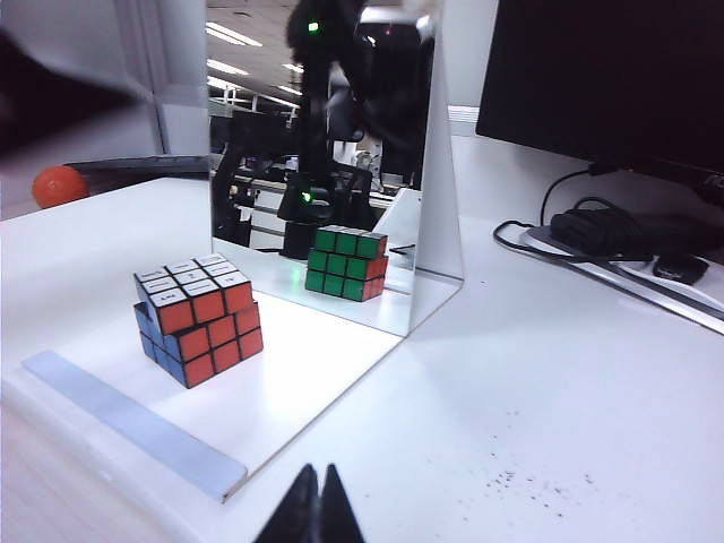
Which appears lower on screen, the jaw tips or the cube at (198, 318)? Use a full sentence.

The jaw tips are lower in the picture.

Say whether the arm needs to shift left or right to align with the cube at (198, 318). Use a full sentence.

To center on the cube at (198, 318), the arm must translate left.

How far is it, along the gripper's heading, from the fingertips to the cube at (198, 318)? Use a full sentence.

Projected onto the approach axis, the distance from the fingertips to the cube at (198, 318) comes to 17.8cm.

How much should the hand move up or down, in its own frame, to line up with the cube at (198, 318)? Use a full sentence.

The up/down offset of the cube at (198, 318) from the tool axis, in gripper coordinates, is 10.0cm down.

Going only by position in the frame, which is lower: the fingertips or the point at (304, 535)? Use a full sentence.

In the frame, the point at (304, 535) appears lower than the fingertips.

